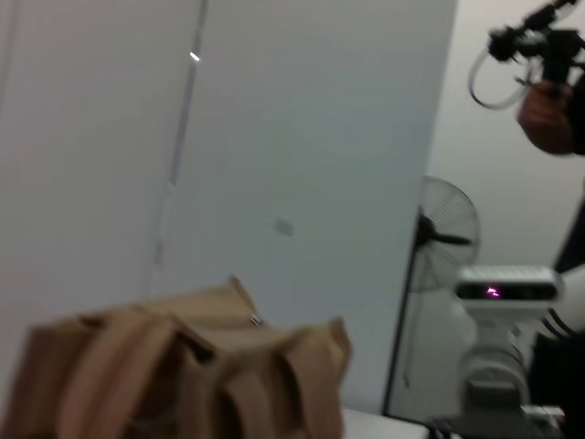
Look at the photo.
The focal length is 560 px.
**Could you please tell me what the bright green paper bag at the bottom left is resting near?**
The paper bag at the bottom left is brown, not bright green.

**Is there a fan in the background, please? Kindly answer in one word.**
Yes

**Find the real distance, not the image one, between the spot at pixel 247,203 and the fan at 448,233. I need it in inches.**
77.9 inches.

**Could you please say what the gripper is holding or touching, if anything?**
No gripper fingers can be clearly seen in this view, so I can't tell whether it is holding or touching anything.

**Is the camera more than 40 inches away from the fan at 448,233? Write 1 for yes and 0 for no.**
1

